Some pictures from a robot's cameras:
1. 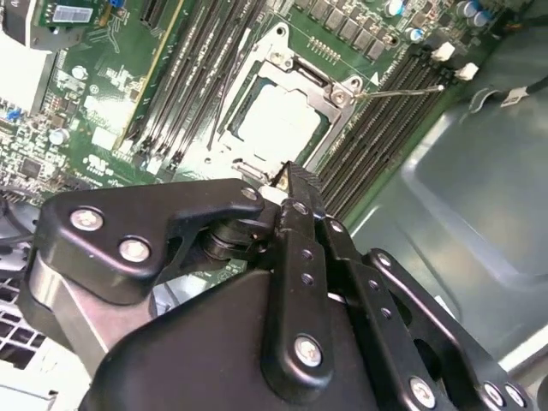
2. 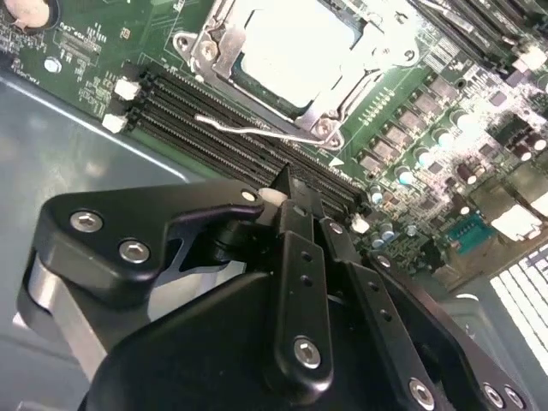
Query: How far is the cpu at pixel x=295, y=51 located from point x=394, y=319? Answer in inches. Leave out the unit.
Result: 5.0
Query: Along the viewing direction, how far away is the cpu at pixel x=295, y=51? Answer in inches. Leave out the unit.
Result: 6.2
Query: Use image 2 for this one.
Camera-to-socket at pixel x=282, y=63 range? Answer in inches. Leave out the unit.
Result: 6.4
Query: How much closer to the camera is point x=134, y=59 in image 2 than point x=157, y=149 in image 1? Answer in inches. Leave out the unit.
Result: 2.2
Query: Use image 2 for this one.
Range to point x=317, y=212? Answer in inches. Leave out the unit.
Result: 5.3
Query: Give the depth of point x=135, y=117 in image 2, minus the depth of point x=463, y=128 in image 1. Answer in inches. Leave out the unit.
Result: -1.4
